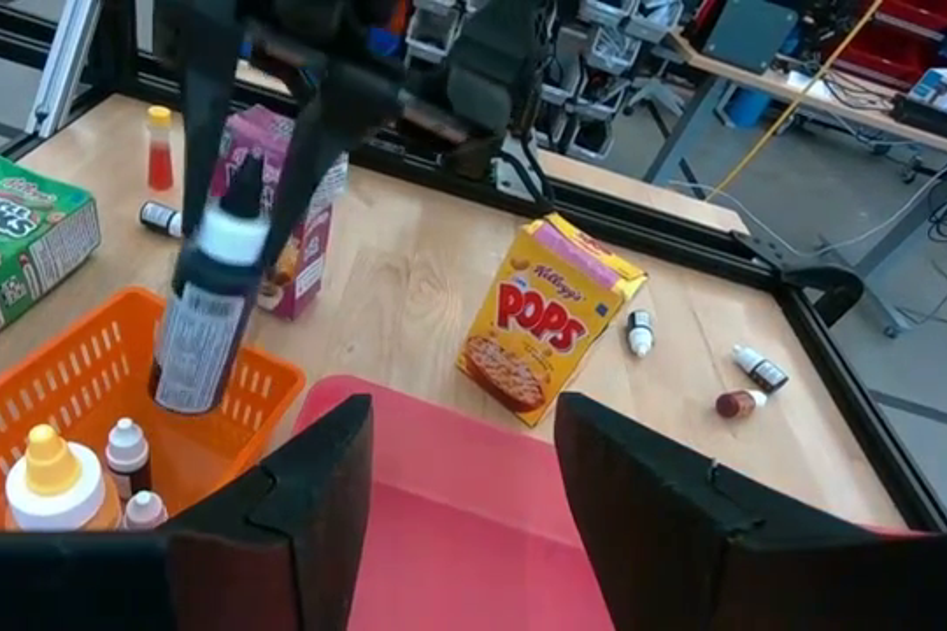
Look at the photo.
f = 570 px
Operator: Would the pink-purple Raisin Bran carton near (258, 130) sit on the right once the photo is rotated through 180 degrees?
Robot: yes
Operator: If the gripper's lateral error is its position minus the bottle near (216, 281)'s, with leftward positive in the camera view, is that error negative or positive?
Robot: negative
